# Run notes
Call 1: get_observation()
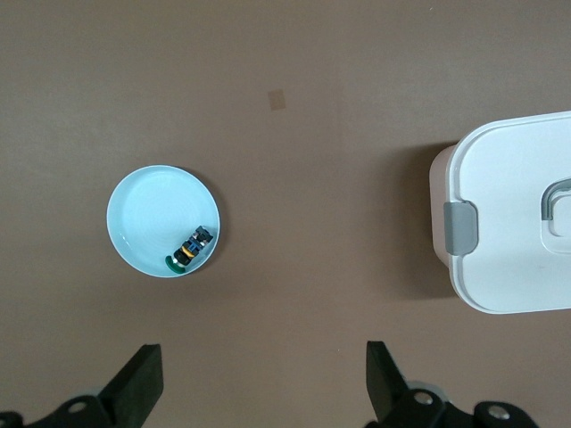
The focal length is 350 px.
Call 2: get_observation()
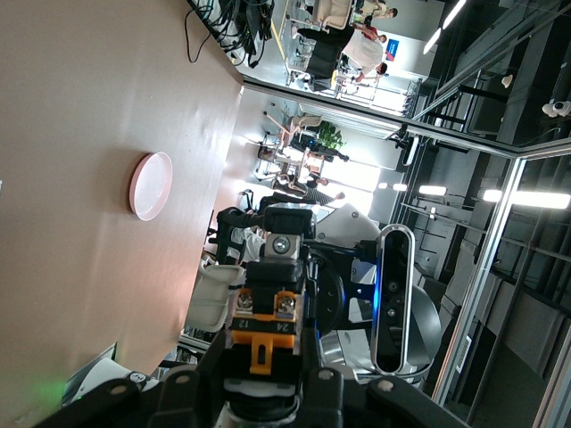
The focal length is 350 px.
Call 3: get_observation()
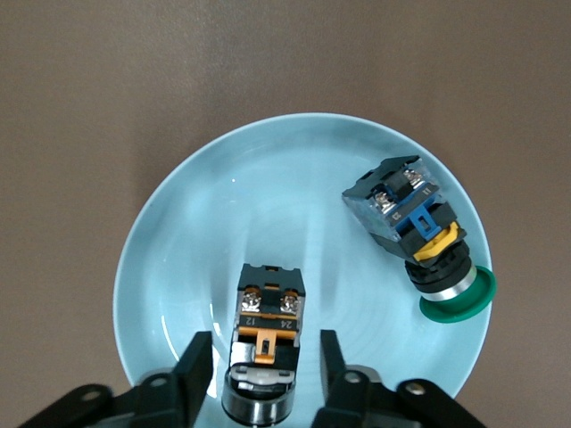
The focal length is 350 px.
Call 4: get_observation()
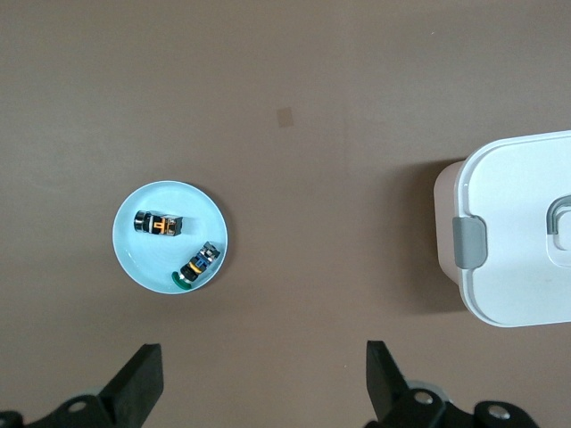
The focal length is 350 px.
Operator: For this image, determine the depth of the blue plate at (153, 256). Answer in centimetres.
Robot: Around 57 cm
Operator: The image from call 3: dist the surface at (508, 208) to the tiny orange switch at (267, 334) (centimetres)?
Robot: Around 15 cm
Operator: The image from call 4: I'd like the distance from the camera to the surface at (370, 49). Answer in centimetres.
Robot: Around 54 cm
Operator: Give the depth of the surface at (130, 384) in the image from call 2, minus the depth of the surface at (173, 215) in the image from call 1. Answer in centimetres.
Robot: -46 cm
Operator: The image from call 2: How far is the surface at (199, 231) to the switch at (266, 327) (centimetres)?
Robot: Around 137 cm
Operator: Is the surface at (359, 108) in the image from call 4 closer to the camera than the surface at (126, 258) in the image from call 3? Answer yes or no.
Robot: No
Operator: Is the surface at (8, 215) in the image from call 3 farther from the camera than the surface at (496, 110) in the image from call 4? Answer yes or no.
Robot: No
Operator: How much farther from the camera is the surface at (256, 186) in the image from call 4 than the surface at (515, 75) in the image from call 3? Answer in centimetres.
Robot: 38 cm
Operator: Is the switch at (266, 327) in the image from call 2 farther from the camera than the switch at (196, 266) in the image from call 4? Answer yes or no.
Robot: No
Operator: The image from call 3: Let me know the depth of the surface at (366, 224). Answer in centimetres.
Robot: Around 17 cm
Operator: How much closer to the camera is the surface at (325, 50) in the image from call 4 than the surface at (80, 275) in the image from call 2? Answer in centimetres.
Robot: 20 cm
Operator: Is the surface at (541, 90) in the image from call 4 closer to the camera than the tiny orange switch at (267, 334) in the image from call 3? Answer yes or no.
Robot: No
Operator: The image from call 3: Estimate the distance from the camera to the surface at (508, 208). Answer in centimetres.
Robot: Around 19 cm
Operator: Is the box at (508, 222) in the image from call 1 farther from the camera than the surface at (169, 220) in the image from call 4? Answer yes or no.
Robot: No
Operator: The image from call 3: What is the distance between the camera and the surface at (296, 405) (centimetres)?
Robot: Around 19 cm
